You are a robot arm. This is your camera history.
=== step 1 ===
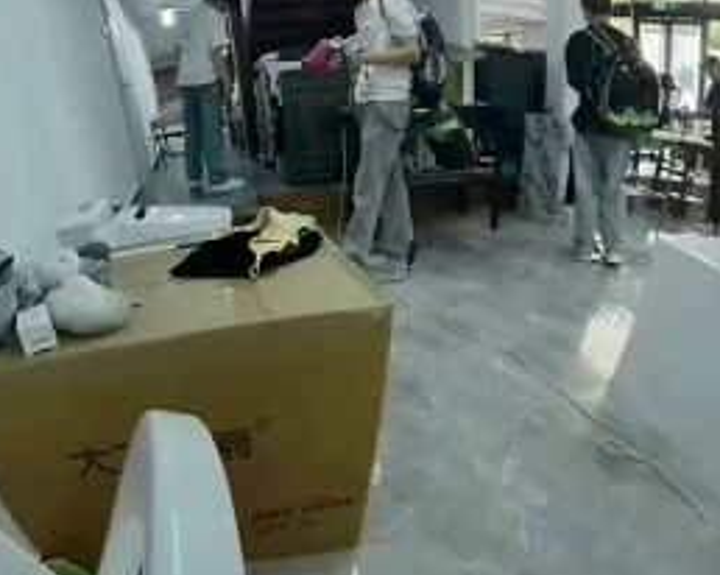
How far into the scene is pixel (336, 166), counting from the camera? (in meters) 3.56
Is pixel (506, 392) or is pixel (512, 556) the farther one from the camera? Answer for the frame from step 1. pixel (506, 392)
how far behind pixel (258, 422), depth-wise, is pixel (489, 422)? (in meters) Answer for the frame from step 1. 0.76
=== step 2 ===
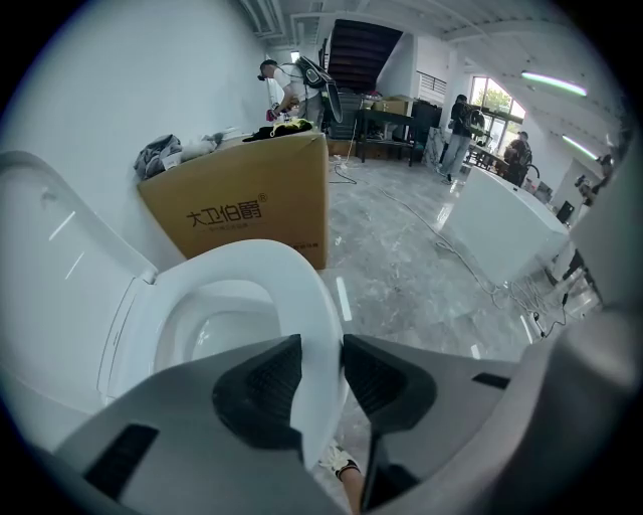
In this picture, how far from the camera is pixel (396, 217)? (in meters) 1.24
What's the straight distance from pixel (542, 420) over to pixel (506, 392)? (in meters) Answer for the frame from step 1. 0.18
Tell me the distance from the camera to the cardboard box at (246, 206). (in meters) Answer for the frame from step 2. 0.53
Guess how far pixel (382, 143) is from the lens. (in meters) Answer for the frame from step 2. 2.33
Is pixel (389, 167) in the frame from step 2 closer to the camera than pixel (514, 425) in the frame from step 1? Nope
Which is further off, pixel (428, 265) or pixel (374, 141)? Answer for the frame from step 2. pixel (374, 141)
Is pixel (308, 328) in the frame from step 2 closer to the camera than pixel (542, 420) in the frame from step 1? Yep
